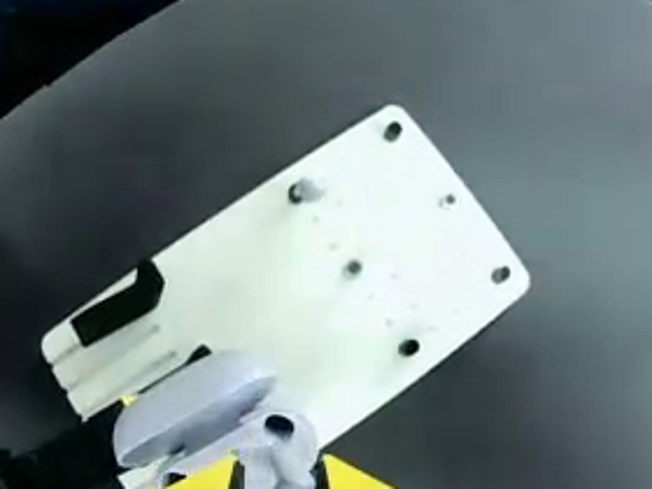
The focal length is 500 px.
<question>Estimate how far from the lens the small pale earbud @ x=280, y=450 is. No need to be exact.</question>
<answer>Around 11 cm.</answer>
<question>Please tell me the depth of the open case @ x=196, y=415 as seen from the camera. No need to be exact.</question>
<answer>The open case @ x=196, y=415 sits about 11 cm away.</answer>
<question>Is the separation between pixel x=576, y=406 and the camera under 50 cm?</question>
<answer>yep</answer>
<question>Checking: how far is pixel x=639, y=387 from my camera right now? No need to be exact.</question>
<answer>Approximately 31 cm.</answer>
